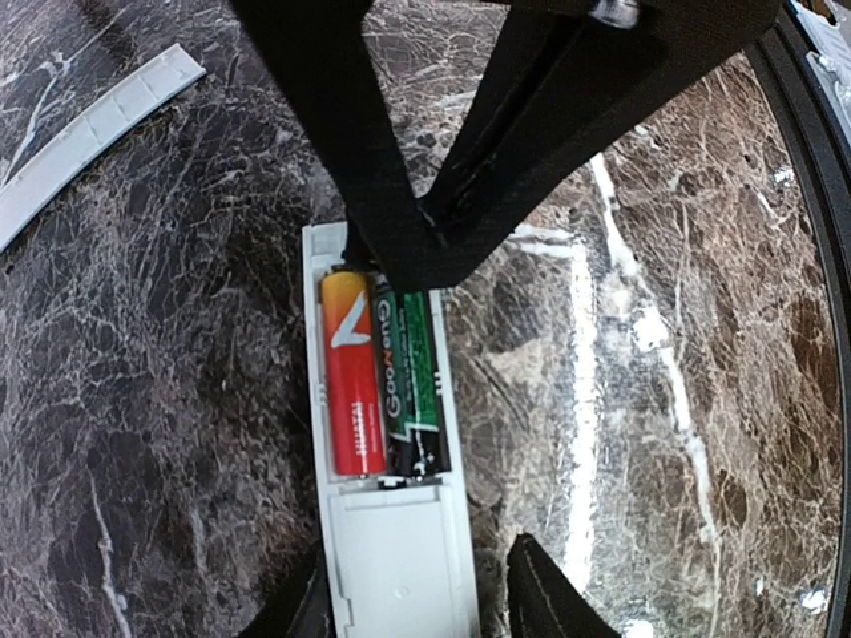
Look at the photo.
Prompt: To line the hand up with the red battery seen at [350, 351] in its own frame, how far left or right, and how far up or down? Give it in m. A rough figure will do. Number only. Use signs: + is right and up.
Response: -0.02, 0.04

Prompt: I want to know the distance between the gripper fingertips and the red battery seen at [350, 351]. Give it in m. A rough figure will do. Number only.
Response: 0.05

